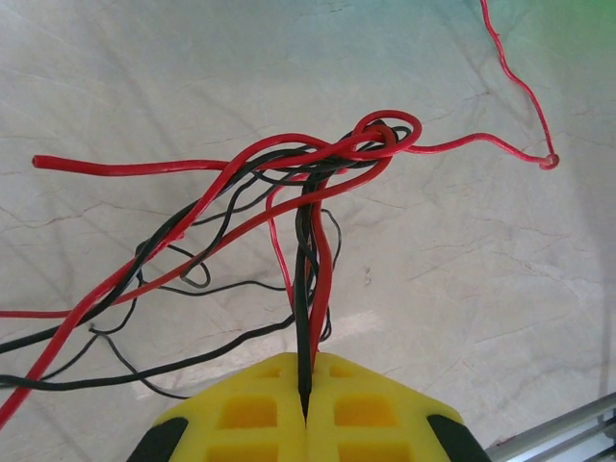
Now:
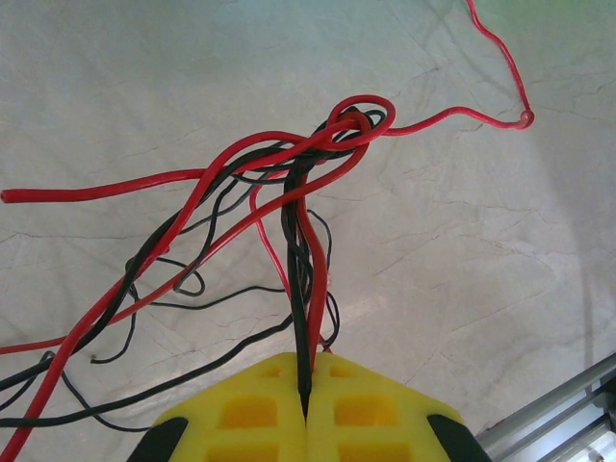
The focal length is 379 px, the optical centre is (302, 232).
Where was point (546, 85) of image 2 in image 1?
[588, 118]
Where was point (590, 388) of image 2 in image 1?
[602, 417]
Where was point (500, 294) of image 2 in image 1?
[525, 313]
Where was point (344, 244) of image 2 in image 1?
[386, 248]
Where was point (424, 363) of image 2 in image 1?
[447, 370]
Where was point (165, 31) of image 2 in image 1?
[250, 34]
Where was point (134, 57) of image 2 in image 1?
[221, 55]
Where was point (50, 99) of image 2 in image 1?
[145, 86]
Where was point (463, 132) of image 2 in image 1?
[506, 154]
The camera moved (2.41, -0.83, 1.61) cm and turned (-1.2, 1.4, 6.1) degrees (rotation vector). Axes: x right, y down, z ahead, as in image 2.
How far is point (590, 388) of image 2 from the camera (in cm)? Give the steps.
In image 1: (602, 417)
Lens distortion: small
Corrected for the turn = (602, 417) rotated by (1.2, -1.4, -6.1) degrees = (602, 372)
Parallax in y = 372 - 388 = -16 px
Pixels from centre = 372 - 232 = 140 px
Depth = (focal length × move down - pixels from centre × move ahead) / parallax = (379 × (-0.83) - 140 × 1.61) / (-16) = (-314.57 - 225.4) / (-16) = -539.97 / (-16) = 33.7 cm
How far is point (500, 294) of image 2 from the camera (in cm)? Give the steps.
In image 1: (525, 313)
Lens distortion: small
Corrected for the turn = (525, 313) rotated by (1.2, -1.4, -6.1) degrees = (519, 280)
Parallax in x = 519 - 500 = 19 px
Pixels from centre = 519 - 302 = 217 px
Depth = (focal length × move right - pixels from centre × move ahead) / parallax = (379 × 2.41 - 217 × 1.61) / 19 = (913.39 - 349.37) / 19 = 564.02 / 19 = 29.7 cm
